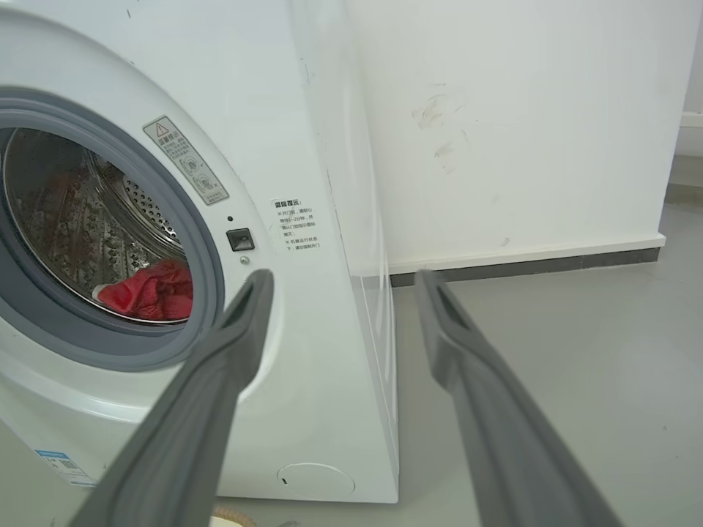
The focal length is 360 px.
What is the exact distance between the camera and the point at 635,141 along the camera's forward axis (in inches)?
30.74

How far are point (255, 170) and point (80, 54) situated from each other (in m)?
0.161

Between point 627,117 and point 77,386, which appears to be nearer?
point 77,386

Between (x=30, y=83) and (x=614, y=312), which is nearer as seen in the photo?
(x=30, y=83)

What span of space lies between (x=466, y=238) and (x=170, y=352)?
758 mm

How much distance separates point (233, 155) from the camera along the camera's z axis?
11.00 inches

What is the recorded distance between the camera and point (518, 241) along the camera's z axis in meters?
0.941

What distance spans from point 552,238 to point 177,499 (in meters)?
1.026

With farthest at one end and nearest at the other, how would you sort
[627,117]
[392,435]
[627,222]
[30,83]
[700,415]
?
[627,222] > [627,117] > [700,415] > [392,435] > [30,83]

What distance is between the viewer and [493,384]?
0.247 feet

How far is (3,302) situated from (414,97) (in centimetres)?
79.2

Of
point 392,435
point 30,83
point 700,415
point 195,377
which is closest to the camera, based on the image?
point 195,377

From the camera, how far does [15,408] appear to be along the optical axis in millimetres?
514

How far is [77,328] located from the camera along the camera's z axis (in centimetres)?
48.4

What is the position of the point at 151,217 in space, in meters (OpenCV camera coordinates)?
(-0.447, -0.105, 0.789)

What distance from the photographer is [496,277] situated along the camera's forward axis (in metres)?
1.011

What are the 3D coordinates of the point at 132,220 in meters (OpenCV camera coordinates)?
(-0.481, -0.094, 0.770)

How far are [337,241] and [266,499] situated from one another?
52.4 centimetres

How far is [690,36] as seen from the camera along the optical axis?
661 mm

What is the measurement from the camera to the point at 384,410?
1.556 ft

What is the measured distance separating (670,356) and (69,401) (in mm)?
1040

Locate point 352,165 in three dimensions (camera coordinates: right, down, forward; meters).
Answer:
(0.001, -0.117, 0.429)

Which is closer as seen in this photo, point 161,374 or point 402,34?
point 161,374
